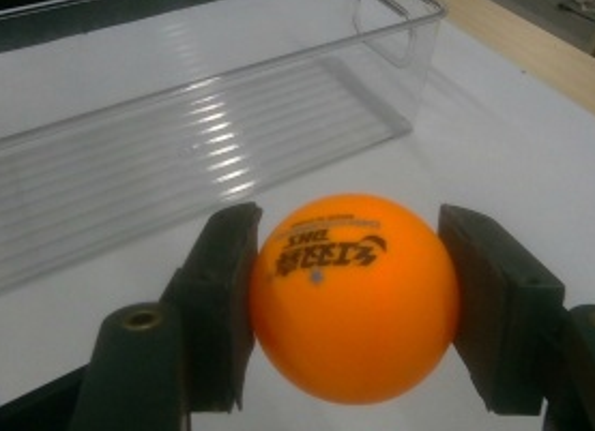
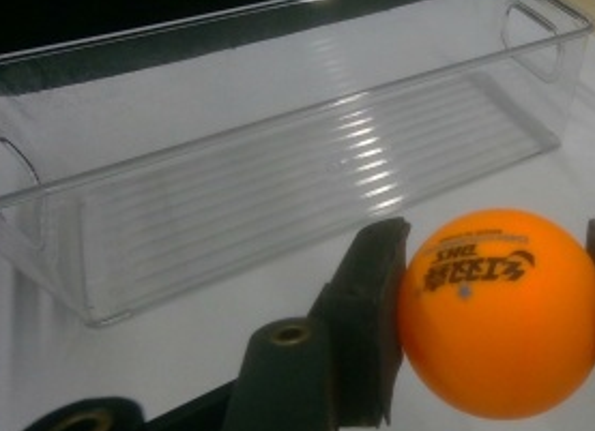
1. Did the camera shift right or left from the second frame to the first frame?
Right.
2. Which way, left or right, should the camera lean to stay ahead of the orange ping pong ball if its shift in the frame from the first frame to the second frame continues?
Right.
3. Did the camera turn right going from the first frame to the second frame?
No.
